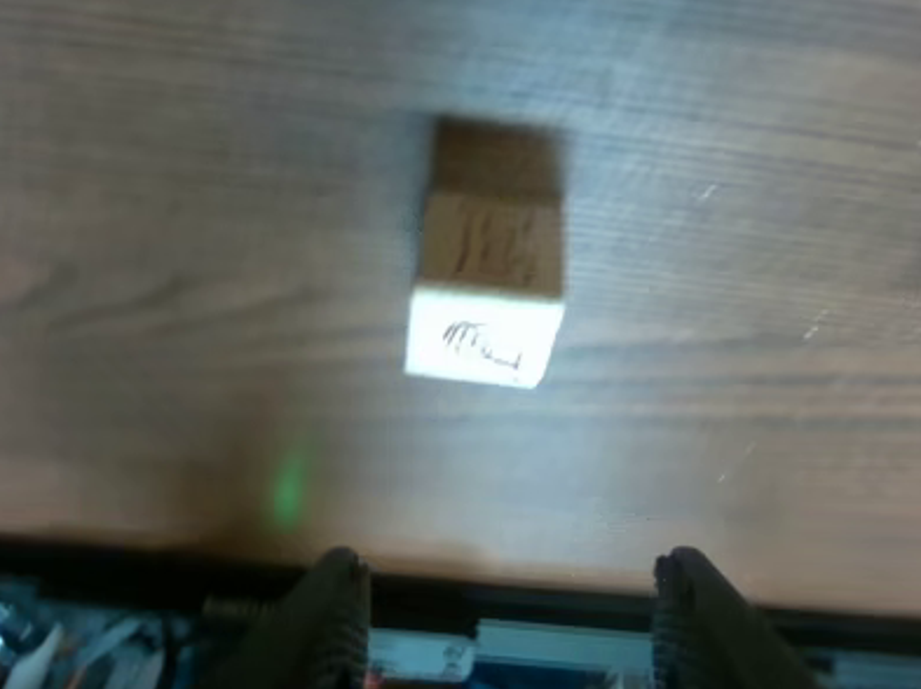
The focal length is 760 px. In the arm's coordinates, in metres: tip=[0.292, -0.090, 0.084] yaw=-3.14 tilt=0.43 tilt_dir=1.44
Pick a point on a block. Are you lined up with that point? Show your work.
Block: pixel (486, 298)
Going straight down, the gripper lands at: (529, 135)
Offset right in the image ≈ -0.007 m
Offset up in the image ≈ -0.018 m
Image right, in the arm's axes = (cos(yaw), sin(yaw)) = (cos(-3.14), sin(-3.14)) = (-1.000, -0.002)
Image up, in the arm's axes = (-sin(yaw), cos(yaw)) = (0.002, -1.000)
Move = offset right * image right + offset up * image up = -0.007 * (-1.000, -0.002) + (-0.018) * (0.002, -1.000) = (0.007, 0.018) m
New position = tip + move = (0.292, -0.090) + (0.007, 0.018) = (0.299, -0.072) m
Length of the move = sqrt(0.007^2 + 0.018^2) = 0.019 m
Lined up (within 0.02 m)? 0.019 < 0.02, so yes
